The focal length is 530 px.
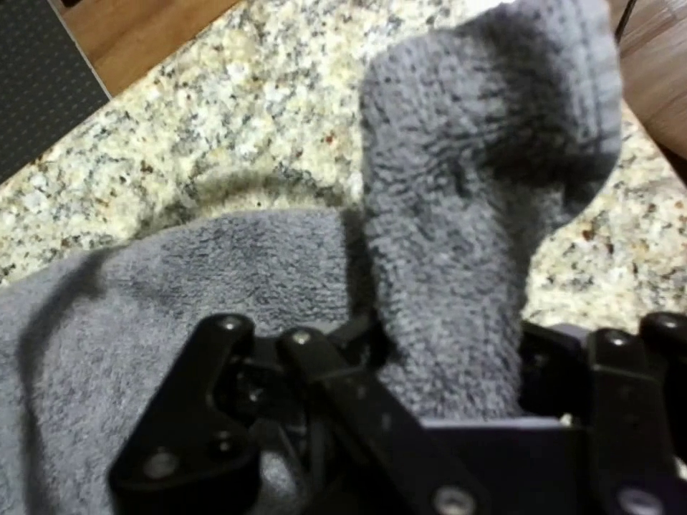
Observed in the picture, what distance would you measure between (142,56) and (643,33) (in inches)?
40.41

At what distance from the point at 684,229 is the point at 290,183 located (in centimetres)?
17.3

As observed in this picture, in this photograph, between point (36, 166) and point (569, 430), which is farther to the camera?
point (36, 166)

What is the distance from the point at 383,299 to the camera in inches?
5.06

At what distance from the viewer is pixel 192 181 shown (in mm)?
258

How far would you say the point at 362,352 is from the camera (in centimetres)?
11.9

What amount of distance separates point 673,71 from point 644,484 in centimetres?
112.9

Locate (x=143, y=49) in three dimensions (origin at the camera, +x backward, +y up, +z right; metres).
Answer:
(-1.174, 0.470, -0.452)

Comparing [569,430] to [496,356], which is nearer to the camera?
[569,430]

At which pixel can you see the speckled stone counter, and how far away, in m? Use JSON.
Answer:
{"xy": [252, 121], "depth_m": 0.255}

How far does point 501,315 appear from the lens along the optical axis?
126 mm

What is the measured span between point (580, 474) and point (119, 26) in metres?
1.348

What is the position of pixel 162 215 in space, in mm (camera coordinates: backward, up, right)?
(-259, 21, -90)

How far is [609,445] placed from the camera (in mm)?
82

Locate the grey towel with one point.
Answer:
(449,215)

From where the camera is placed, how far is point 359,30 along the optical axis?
250 mm

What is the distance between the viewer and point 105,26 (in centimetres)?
118.2

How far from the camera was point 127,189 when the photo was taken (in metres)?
0.263

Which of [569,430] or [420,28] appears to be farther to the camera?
[420,28]
